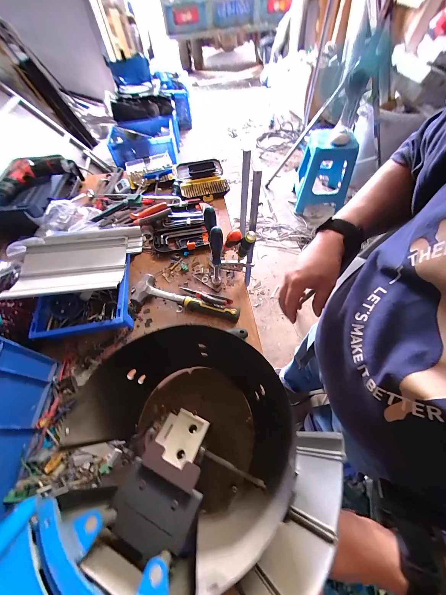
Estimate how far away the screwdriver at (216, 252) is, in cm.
59.3
